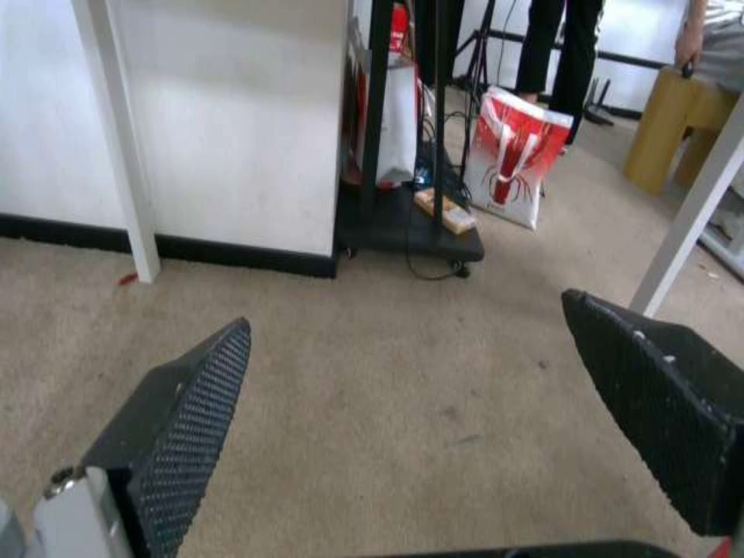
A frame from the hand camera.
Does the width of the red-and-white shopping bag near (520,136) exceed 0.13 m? Yes
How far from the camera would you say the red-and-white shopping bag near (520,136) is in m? Roughly 1.21 m from the viewpoint.
